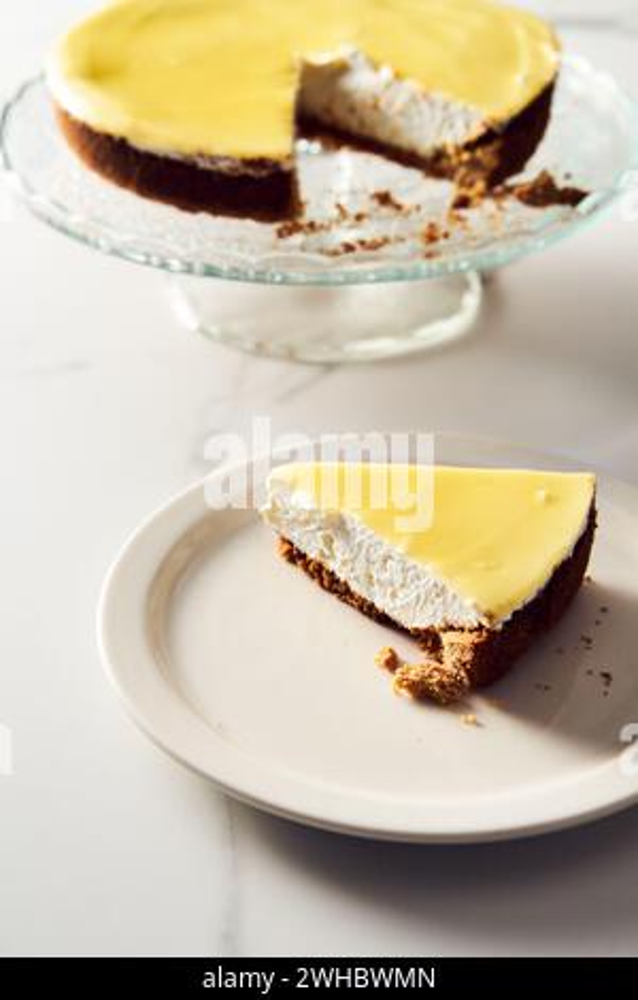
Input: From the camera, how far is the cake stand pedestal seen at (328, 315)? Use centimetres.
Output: 118.4 centimetres.
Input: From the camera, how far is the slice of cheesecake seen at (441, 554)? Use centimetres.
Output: 91.2 centimetres.
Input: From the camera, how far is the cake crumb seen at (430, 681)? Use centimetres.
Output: 90.1 centimetres.
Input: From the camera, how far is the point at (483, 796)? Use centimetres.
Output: 86.0 centimetres.
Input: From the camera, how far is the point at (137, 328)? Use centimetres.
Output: 118.9 centimetres.
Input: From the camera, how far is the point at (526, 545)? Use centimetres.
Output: 91.9 centimetres.
